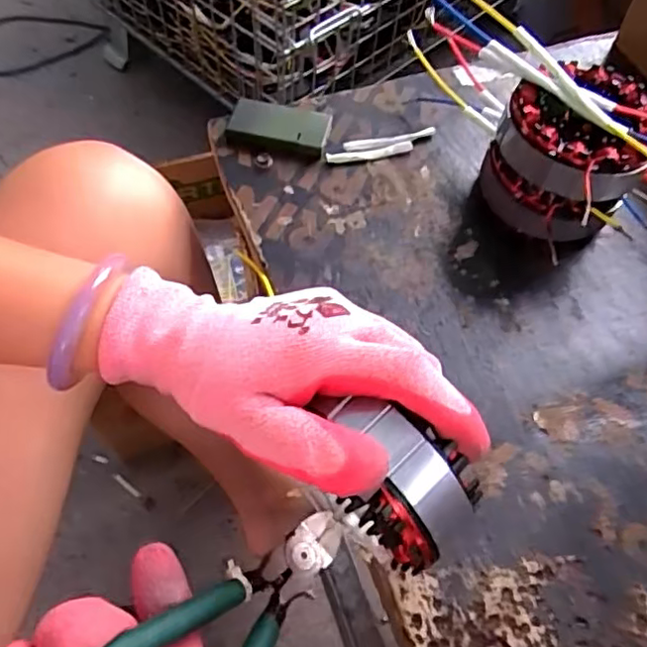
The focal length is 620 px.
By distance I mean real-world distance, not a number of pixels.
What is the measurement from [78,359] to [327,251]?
0.160 metres

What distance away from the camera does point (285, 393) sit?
24.6 cm

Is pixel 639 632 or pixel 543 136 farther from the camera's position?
pixel 543 136

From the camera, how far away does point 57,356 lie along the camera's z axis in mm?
286

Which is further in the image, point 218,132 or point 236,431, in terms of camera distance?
point 218,132

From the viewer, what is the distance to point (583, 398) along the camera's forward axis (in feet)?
1.123

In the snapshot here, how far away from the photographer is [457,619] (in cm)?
28.9

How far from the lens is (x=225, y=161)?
0.416 m

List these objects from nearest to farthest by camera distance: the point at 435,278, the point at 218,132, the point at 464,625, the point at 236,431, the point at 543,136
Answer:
the point at 236,431
the point at 464,625
the point at 543,136
the point at 435,278
the point at 218,132

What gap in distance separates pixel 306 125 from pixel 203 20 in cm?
72.5

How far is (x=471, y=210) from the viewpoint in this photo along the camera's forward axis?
40.4 cm

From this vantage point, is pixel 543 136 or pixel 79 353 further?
pixel 543 136

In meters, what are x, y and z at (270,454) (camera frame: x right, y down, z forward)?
(-0.019, 0.048, 0.235)

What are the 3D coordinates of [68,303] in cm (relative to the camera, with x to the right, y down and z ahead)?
(-11.6, -0.9, 28.5)

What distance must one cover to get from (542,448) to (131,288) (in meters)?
0.223

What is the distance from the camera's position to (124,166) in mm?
401

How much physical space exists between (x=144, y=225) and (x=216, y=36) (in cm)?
73.2

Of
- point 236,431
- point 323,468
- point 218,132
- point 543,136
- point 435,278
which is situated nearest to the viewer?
point 323,468

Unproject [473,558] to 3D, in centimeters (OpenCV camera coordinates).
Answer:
(7.1, 11.1, 30.1)

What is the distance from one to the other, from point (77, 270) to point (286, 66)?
2.572 ft

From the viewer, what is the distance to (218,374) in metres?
0.255

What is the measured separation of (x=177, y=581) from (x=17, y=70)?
1373mm

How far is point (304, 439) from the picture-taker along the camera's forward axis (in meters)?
0.227
